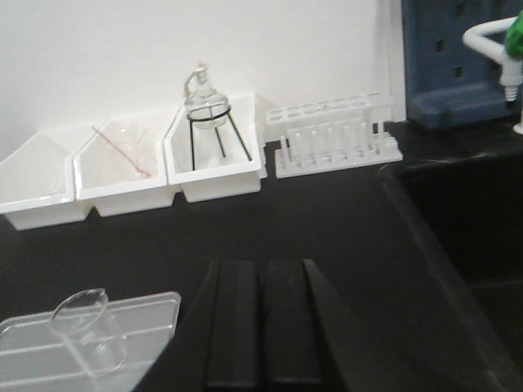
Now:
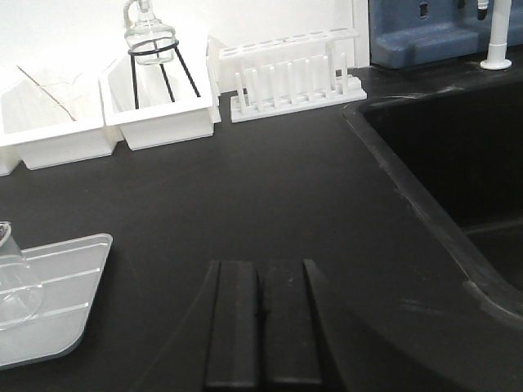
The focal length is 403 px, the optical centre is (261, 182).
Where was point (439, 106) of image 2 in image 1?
[471, 170]
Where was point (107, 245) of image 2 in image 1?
[176, 303]
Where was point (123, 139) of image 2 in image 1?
[181, 191]
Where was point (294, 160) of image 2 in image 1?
[334, 224]
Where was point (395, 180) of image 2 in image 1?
[426, 254]
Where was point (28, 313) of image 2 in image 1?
[117, 362]
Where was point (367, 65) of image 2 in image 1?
[404, 120]
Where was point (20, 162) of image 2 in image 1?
[93, 208]
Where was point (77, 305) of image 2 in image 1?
hidden
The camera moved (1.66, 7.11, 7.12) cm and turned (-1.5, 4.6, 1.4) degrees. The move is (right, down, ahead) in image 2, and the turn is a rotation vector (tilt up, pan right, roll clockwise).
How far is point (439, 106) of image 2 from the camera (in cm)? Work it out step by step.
Same point in image 1: (471, 170)
Lens distortion: small
Corrected for the turn = (471, 170) rotated by (1.5, -4.6, -1.4) degrees = (431, 156)
Parallax in y = 156 - 106 = 50 px
Pixels from centre = 156 - 182 = -26 px
Depth = (focal length * move down - pixels from centre * move ahead) / parallax = (403 * 7.11 - (-26) * 7.12) / 50 = (2865.33 - (-185.12)) / 50 = 3050.45 / 50 = 61.0 cm
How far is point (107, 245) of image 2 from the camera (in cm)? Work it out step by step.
Same point in image 1: (176, 303)
Lens distortion: small
Corrected for the turn = (176, 303) rotated by (1.5, -4.6, -1.4) degrees = (145, 296)
Parallax in y = 296 - 245 = 51 px
Pixels from centre = 296 - 182 = 114 px
Depth = (focal length * move down - pixels from centre * move ahead) / parallax = (403 * 7.11 - 114 * 7.12) / 51 = (2865.33 - 811.68) / 51 = 2053.65 / 51 = 40.3 cm
